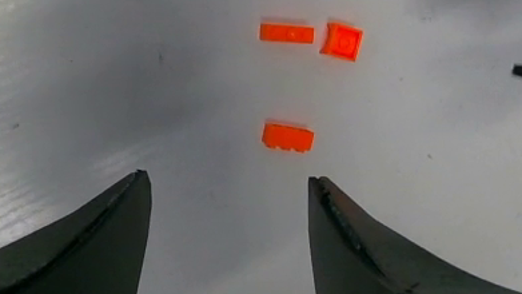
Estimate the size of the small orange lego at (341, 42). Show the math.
Real span ≈ 1.6 cm
Edge pixels: (338, 56), (346, 24)
Span in pixels = sqrt((346 - 338)^2 + (56 - 24)^2) = 33 px
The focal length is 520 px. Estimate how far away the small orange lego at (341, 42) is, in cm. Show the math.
Distance from the camera = focal length * real span / span in pixels = 520 * 1.6 / 33 = 25.2 cm
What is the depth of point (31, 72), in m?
0.214
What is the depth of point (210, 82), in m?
0.242
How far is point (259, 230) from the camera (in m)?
0.267
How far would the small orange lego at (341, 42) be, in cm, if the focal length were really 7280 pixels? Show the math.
Distance from the camera = focal length * real span / span in pixels = 7280 * 1.6 / 33 = 353.0 cm
